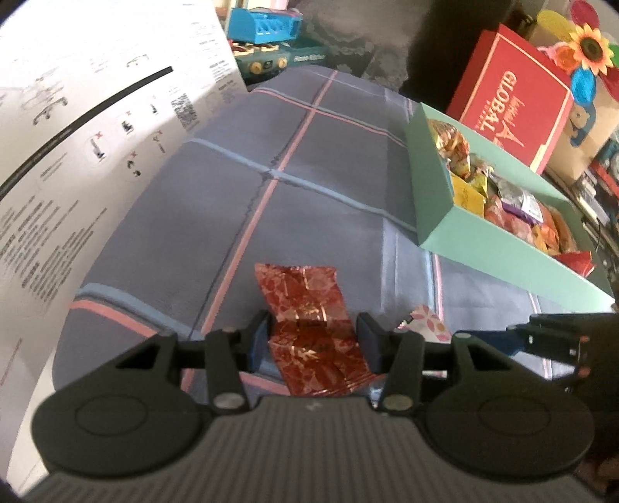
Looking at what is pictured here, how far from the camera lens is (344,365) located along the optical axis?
0.451 feet

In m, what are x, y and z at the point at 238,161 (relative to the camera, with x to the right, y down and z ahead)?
(-0.069, -0.080, 0.252)

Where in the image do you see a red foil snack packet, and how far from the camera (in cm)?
(302, 293), 15.2 cm

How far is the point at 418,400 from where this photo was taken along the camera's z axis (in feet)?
0.196

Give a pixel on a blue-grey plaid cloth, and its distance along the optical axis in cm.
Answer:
[309, 185], 26.0 cm

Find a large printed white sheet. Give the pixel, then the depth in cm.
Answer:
(77, 135), 18.3 cm

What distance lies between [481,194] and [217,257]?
31.5cm

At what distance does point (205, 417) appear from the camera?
0.175 ft

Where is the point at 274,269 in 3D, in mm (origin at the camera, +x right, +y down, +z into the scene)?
(-21, 11, 158)

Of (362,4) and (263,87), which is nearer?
(263,87)

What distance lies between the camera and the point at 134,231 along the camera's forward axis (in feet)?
0.570

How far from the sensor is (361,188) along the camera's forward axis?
11.04 inches

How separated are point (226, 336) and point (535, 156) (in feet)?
2.912

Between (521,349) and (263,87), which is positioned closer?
(521,349)

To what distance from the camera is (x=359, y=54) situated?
2.824 ft

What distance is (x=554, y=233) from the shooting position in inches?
13.39

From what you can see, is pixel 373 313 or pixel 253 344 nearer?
pixel 253 344

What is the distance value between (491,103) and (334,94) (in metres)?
0.485

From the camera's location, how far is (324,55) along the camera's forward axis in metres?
0.845

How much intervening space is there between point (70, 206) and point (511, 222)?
484mm
